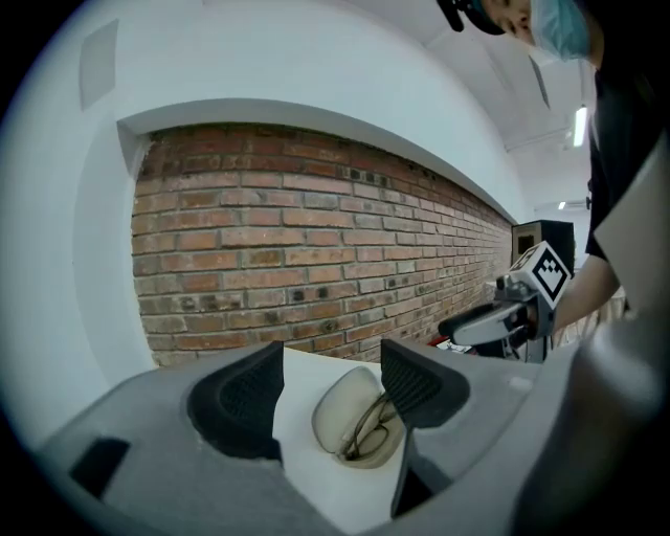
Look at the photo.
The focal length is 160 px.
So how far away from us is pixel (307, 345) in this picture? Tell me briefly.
Close to 0.486 meters.
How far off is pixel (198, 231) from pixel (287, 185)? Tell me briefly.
They're about 0.290 meters apart.
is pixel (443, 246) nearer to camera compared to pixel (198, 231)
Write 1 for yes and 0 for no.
0
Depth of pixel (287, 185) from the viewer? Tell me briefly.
The depth is 0.441 meters.
